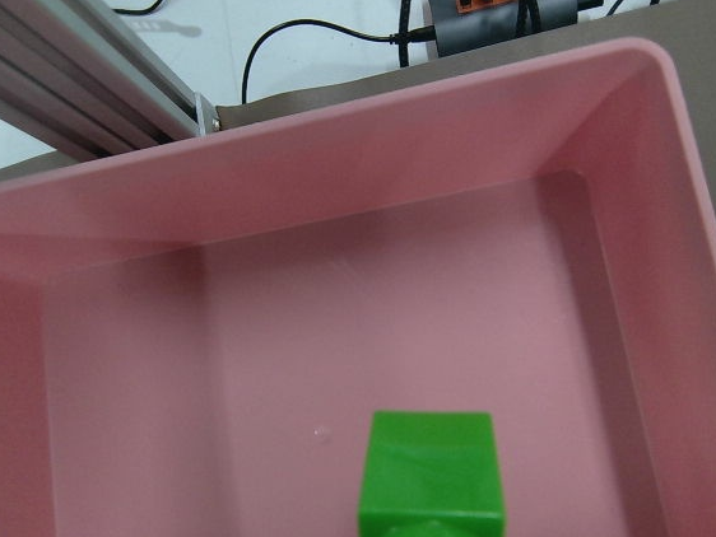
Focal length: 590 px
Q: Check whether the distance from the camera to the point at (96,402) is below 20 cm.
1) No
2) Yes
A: 1)
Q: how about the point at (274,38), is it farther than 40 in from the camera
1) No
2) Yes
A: 1)
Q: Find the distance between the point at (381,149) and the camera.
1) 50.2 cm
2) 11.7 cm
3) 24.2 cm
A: 3)
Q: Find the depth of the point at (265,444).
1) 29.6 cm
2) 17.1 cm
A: 1)
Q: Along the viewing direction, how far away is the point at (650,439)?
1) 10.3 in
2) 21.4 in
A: 1)
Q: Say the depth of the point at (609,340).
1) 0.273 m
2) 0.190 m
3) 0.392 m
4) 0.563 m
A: 1)
